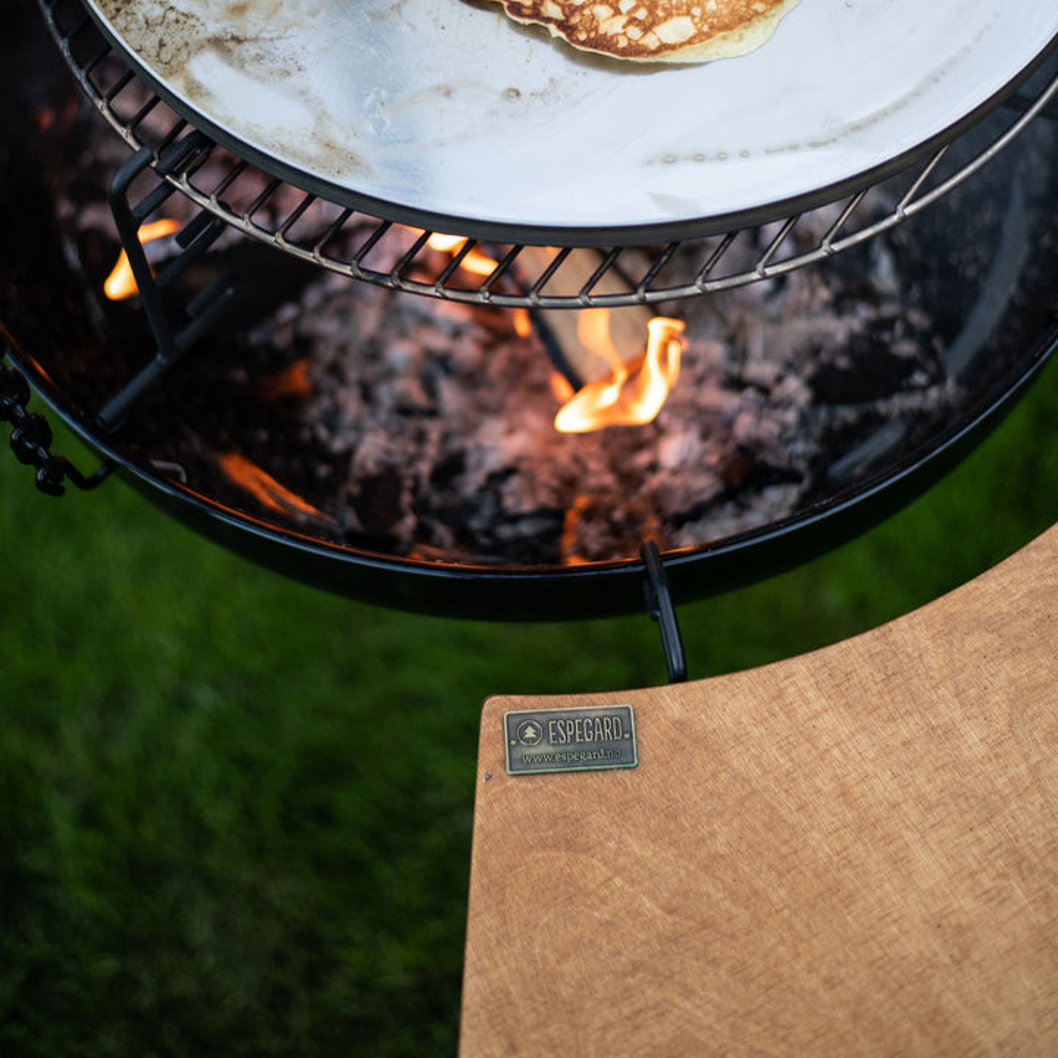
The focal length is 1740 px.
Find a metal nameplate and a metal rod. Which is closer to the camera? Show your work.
Metal nameplate: pixel (570, 739), depth ≈ 76.7 cm
Metal rod: pixel (663, 612), depth ≈ 85.9 cm
Comparison: 76.7 < 85.9
Closer to the camera: metal nameplate
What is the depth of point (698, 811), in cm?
76.3
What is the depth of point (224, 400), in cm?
98.1
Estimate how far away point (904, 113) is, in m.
0.719
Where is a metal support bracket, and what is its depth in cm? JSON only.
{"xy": [152, 285], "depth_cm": 86.3}
